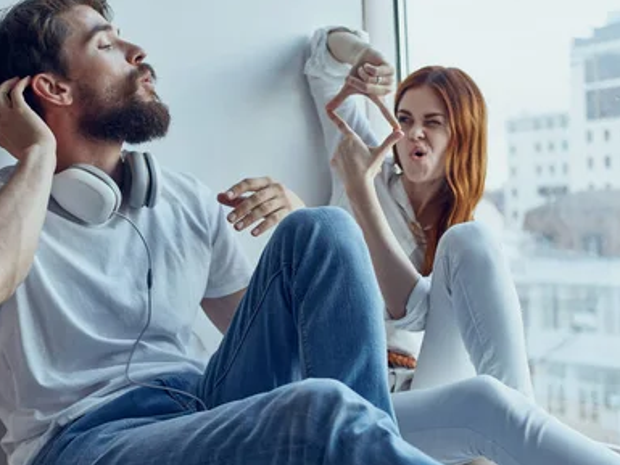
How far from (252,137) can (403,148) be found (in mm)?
350

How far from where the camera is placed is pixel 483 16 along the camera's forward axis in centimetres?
245

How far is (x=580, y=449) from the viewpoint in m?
1.35

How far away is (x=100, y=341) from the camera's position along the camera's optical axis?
1.58 m

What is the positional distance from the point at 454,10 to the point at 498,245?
3.27 feet

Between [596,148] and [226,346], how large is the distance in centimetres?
106

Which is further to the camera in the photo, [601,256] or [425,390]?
[601,256]

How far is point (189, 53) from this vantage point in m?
2.12

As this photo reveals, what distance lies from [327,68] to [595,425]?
3.34ft

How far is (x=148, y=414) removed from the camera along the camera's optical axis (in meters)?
1.52

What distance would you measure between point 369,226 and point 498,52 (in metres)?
0.76

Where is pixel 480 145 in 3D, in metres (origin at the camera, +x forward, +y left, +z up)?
(2.13, -0.37, 0.19)

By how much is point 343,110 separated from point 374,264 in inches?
20.6

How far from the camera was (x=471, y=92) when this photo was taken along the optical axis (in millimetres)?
2114

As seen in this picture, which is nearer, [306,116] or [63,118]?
[63,118]

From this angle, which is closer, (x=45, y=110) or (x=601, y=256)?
(x=45, y=110)

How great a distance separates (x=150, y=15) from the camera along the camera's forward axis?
2.06m

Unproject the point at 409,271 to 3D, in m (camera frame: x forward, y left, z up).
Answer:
(1.88, -0.19, -0.07)

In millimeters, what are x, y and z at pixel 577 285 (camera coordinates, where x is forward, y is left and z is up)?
(2275, -613, -122)

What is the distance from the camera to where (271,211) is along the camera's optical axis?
5.97 ft

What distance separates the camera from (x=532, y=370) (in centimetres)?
243
